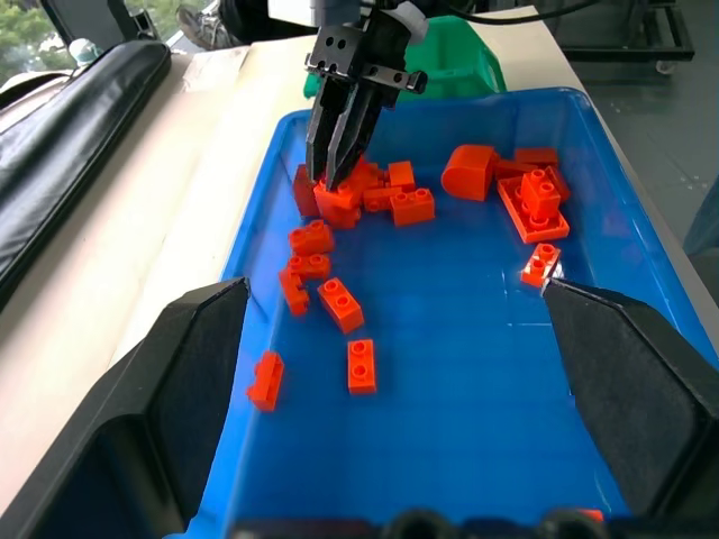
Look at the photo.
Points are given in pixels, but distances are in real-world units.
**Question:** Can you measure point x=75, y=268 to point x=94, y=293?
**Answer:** 1.6 inches

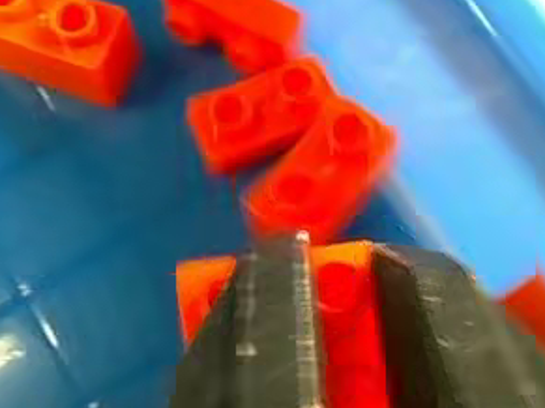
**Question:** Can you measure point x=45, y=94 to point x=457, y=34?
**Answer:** 3.7 inches

